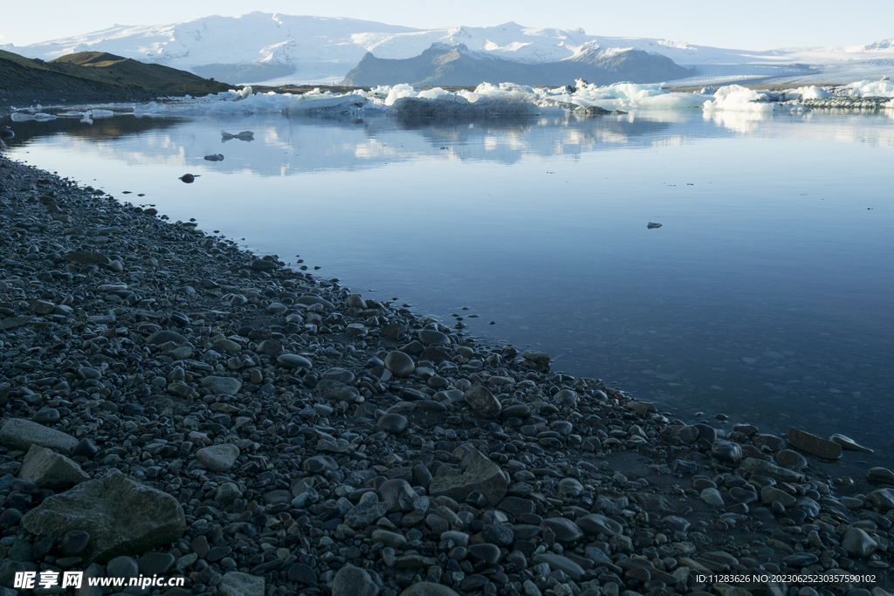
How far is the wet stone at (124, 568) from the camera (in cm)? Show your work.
Endpoints: (106, 567), (138, 567)
True size ~ 16.1 cm
Size in pixels = 138 - 106 = 32 px
Focal length ~ 580 px
Distance = focal length * true size / size in pixels = 580 * 16.1 / 32 = 291.8 cm
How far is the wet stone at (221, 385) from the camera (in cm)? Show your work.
Endpoints: (200, 383), (241, 387)
True size ~ 34.8 cm
Size in pixels = sqrt((241 - 200)**2 + (387 - 383)**2) = 41 px
Distance = focal length * true size / size in pixels = 580 * 34.8 / 41 = 492.3 cm
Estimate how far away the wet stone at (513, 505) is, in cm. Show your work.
Endpoints: (498, 505), (534, 511)
True size ~ 23.9 cm
Size in pixels = sqrt((534 - 498)**2 + (511 - 505)**2) = 36 px
Distance = focal length * true size / size in pixels = 580 * 23.9 / 36 = 385.1 cm
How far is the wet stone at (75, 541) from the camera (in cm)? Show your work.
Endpoints: (58, 543), (88, 543)
True size ~ 15.3 cm
Size in pixels = 88 - 58 = 30 px
Distance = focal length * true size / size in pixels = 580 * 15.3 / 30 = 295.8 cm
